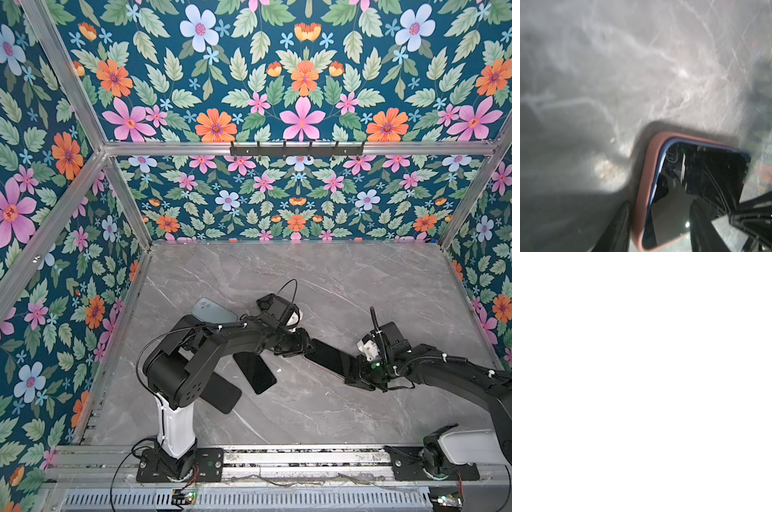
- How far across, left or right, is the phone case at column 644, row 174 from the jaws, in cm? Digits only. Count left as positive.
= +1
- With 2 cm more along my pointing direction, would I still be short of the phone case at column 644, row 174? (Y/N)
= N.
